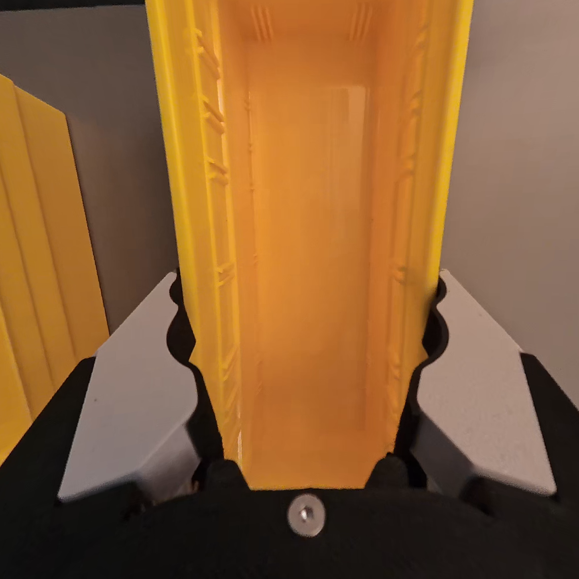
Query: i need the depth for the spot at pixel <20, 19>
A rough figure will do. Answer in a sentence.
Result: From where the picture was taken, the spot at pixel <20, 19> is about 26 cm away.
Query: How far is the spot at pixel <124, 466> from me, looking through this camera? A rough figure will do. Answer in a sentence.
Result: The photo places the spot at pixel <124, 466> at a depth of 6 cm.
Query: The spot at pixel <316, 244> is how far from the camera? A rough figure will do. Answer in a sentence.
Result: The spot at pixel <316, 244> is at a depth of 21 cm.
